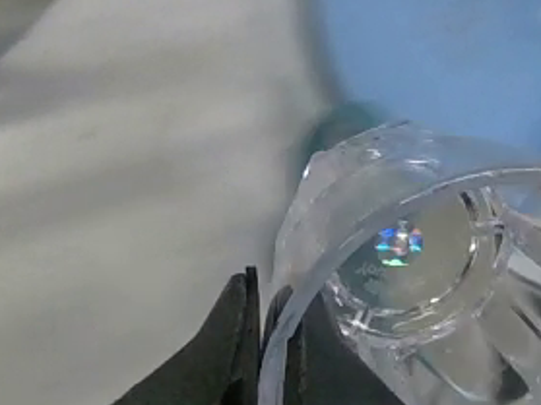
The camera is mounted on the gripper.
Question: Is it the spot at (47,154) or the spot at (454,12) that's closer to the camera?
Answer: spot at (47,154)

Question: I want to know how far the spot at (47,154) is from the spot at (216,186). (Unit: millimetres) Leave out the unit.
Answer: 74

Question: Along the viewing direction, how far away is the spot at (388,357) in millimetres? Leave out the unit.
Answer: 171

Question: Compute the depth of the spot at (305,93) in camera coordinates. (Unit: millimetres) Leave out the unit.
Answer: 363

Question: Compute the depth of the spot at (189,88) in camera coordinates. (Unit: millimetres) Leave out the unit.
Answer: 332

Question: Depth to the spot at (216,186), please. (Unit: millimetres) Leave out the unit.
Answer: 337

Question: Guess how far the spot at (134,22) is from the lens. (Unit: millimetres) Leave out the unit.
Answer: 321

